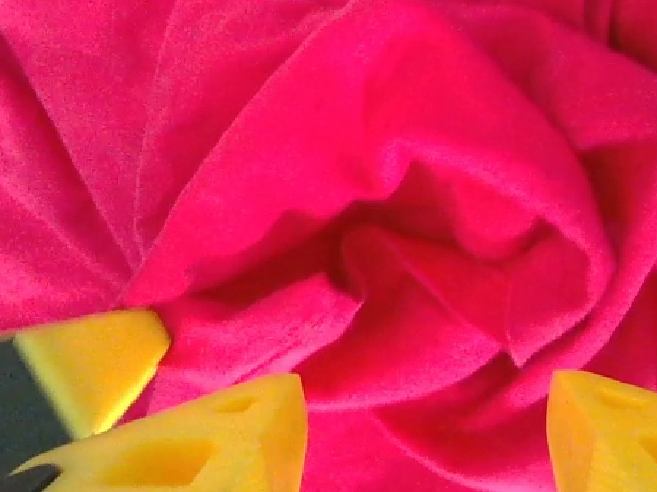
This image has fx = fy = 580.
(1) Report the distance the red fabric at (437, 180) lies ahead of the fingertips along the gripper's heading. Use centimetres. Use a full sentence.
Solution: Projected onto the approach axis, the distance from the fingertips to the red fabric at (437, 180) comes to 8.6 cm.
